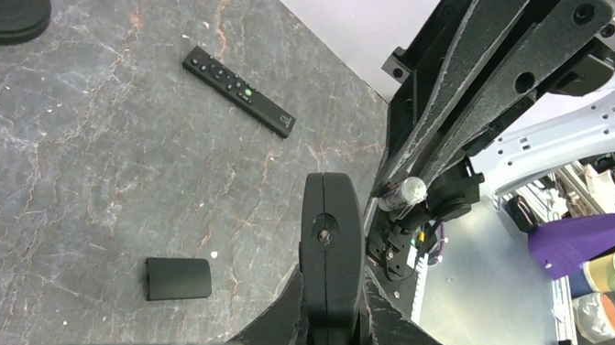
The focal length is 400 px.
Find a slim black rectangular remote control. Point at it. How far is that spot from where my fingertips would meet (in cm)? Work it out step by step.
Where the fingertips would meet: at (334, 271), depth ≈ 14.9 cm
Slim black rectangular remote control: at (201, 63), depth ≈ 47.3 cm
Ahead = object depth − fingertip depth = 47.3 − 14.9 = 32.4 cm
Right of the fingertips ≈ -16.6 cm
Down from the fingertips ≈ -20.8 cm
Distance = √(ahead² + right² + down²) = √(32.4² + (-16.6)² + (-20.8)²) = 41.9 cm
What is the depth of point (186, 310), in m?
0.356
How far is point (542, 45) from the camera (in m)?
0.167
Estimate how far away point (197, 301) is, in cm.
36.6
